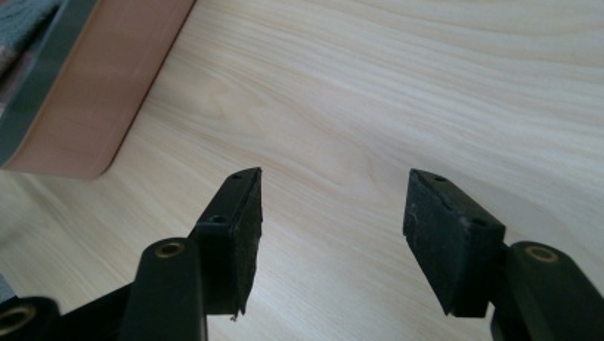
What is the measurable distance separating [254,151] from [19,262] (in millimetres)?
281

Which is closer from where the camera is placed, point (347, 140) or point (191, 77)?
point (347, 140)

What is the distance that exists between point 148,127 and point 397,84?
8.43 inches

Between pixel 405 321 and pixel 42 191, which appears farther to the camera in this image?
pixel 42 191

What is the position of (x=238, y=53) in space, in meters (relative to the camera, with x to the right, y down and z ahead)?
(-0.052, -0.095, 0.261)

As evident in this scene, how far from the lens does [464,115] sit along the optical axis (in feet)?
0.61

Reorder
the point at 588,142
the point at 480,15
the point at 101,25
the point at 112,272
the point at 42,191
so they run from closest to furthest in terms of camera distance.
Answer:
the point at 588,142, the point at 480,15, the point at 101,25, the point at 112,272, the point at 42,191

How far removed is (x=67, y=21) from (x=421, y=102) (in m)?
0.24

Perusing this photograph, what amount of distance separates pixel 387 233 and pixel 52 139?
24.5cm

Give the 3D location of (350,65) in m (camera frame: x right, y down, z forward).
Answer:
(0.034, -0.072, 0.220)

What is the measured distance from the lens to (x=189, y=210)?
0.25 meters

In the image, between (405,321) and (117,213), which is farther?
(117,213)

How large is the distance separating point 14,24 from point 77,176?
0.12 meters

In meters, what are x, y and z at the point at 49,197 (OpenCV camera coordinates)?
(-0.254, 0.027, 0.320)

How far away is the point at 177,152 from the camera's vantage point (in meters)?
0.27

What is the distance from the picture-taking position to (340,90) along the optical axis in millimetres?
220

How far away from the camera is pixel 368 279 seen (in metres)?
0.19

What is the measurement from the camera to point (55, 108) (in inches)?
8.90

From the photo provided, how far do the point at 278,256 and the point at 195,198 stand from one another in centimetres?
8.3

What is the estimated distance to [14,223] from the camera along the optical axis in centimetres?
33.6

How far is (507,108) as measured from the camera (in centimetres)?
17.8

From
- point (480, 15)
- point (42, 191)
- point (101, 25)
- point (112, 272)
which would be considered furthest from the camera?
point (42, 191)

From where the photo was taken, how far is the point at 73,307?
27.6cm
